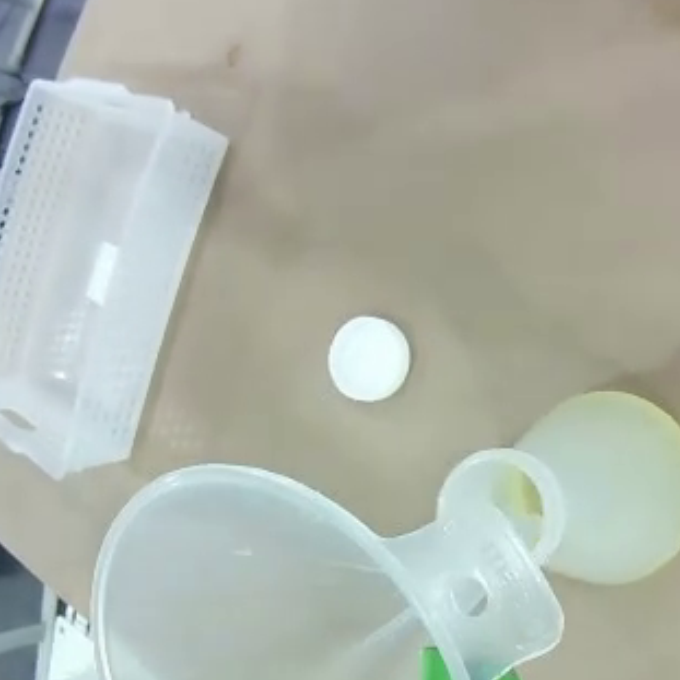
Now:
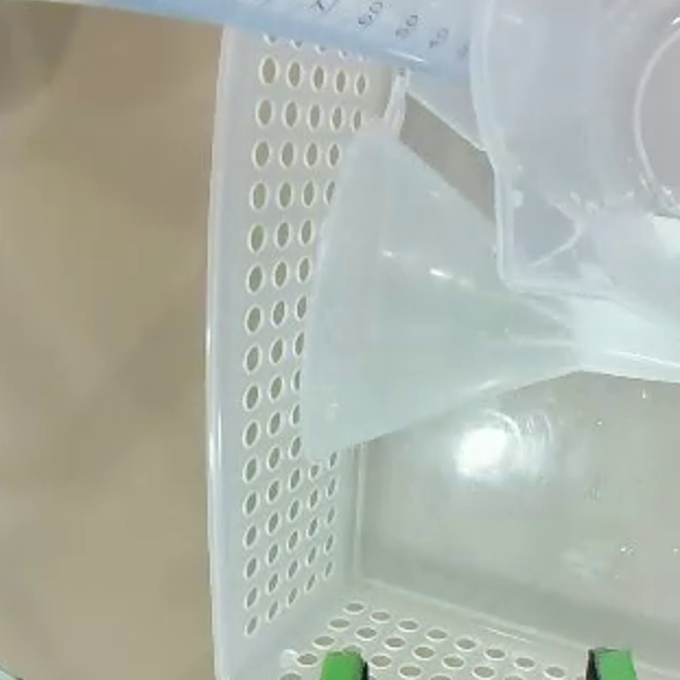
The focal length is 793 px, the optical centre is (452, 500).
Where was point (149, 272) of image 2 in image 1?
out of view
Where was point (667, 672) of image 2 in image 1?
out of view
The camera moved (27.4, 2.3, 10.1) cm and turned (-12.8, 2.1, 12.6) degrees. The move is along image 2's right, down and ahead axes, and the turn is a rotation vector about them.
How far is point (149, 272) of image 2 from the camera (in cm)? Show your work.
In image 1: out of view, so can't triangulate
Depth ≈ 30.7 cm
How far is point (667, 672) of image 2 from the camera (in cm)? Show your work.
In image 1: out of view, so can't triangulate
Depth ≈ 28.7 cm
